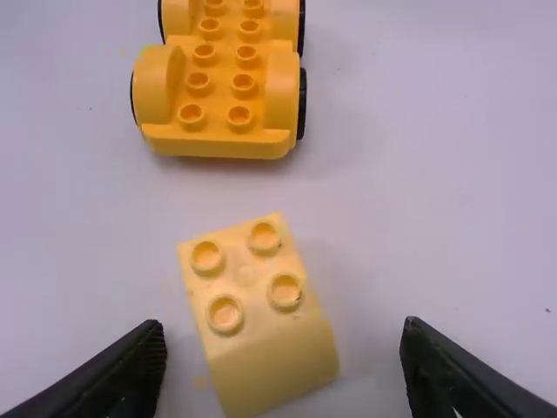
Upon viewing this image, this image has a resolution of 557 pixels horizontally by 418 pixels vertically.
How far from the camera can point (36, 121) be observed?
0.460 ft

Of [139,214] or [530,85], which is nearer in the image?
[139,214]

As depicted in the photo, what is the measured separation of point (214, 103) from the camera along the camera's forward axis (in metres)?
0.121

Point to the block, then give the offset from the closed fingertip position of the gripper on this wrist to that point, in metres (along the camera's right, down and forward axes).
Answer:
(245, 277), offset (-0.010, -0.018, -0.005)

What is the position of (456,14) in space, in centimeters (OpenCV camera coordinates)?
(9.7, -10.9, 18.6)

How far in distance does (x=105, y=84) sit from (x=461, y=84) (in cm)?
16.4

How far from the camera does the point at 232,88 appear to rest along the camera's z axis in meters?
0.120

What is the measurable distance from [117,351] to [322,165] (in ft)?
0.310

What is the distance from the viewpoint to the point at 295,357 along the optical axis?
84 mm

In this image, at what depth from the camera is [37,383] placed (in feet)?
0.315

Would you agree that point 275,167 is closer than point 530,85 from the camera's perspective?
Yes

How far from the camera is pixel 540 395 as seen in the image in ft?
0.326

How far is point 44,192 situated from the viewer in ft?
0.410

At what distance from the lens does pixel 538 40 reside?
17.8 centimetres

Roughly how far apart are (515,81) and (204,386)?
0.188 meters

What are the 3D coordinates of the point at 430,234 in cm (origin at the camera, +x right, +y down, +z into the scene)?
(5.4, 0.8, 12.3)

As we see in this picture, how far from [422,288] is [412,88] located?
0.095 metres

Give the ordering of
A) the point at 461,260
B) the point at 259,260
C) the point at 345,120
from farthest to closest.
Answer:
the point at 345,120 → the point at 461,260 → the point at 259,260
